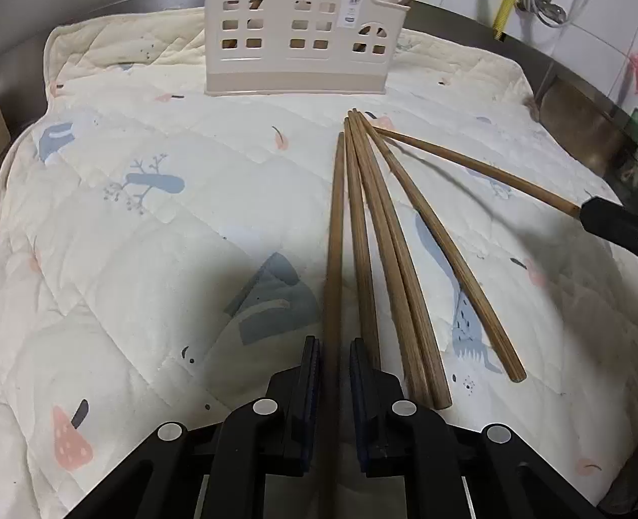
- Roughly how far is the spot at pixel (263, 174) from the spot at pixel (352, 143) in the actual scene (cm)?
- 7.3 cm
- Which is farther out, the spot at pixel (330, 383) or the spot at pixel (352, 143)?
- the spot at pixel (352, 143)
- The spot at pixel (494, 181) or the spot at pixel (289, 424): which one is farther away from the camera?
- the spot at pixel (494, 181)
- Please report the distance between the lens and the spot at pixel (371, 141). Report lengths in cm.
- 22.7 cm
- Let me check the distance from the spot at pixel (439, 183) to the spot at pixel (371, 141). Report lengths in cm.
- 6.2 cm
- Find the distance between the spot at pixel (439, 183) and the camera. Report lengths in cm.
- 20.7 cm
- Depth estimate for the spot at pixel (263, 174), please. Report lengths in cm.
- 19.0 cm
